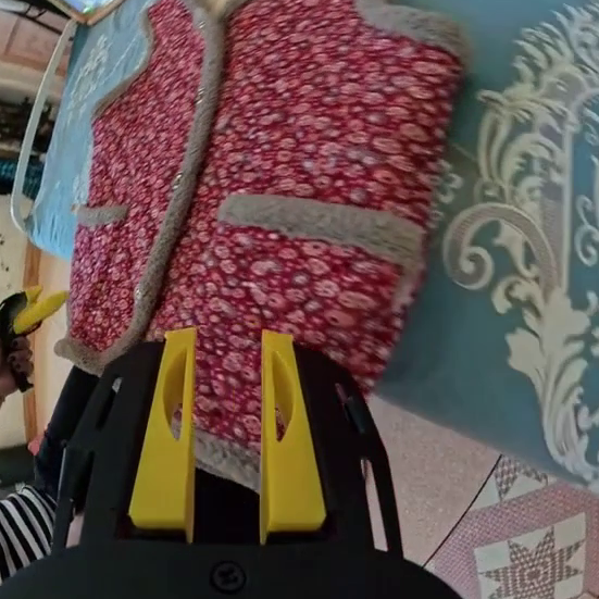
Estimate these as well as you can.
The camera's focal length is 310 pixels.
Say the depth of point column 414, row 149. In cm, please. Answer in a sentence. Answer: The camera is separated from point column 414, row 149 by 17.3 cm.
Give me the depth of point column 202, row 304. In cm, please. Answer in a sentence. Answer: Seen from the camera, point column 202, row 304 lies at a depth of 21.8 cm.
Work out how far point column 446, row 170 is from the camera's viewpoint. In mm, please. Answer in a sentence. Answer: The depth of point column 446, row 170 is 197 mm.
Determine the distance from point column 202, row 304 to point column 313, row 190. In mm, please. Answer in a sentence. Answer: The segment joining point column 202, row 304 and point column 313, row 190 has a length of 113 mm.
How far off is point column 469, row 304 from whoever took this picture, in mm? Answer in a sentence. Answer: Point column 469, row 304 sits 184 mm from the camera.
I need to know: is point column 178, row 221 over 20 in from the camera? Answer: No
